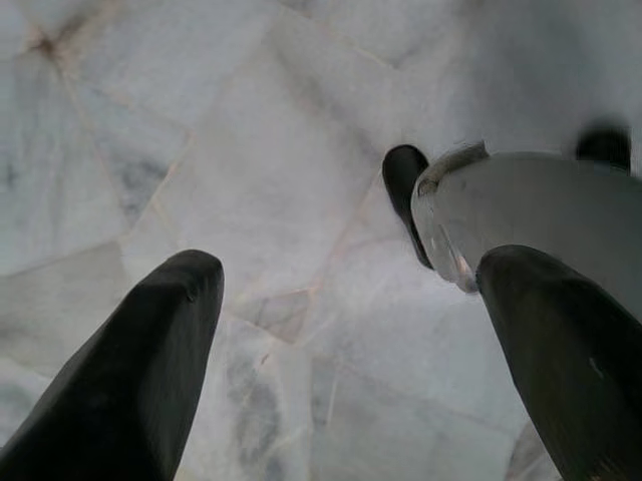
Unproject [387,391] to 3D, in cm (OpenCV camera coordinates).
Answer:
(10.8, 26.3, 69.3)

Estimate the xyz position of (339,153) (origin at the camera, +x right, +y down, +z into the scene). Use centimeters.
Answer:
(2.3, -13.0, 62.2)

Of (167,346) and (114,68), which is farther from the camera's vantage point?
(114,68)

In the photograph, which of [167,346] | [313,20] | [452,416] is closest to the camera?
[167,346]

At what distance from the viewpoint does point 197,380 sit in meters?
0.082

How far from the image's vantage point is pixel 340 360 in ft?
2.259

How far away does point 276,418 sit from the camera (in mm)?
719

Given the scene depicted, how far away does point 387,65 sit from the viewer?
591 mm

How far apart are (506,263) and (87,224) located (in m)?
0.732

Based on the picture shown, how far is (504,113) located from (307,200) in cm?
32.0

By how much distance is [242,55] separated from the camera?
1.981 ft

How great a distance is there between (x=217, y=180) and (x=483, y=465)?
0.670 meters

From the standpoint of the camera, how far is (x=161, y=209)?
662 mm

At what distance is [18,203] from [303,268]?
0.495m

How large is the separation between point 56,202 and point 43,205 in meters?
0.025

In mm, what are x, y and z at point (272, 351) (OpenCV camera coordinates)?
(-90, 194, 696)

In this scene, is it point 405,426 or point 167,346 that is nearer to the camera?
point 167,346

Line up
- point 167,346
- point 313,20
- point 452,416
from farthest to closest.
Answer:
point 452,416, point 313,20, point 167,346

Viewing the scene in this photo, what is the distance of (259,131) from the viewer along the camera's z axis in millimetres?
625

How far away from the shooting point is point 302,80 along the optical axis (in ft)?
1.983

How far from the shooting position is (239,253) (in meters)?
0.665

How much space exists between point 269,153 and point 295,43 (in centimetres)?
16.5

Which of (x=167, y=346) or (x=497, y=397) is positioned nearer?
(x=167, y=346)
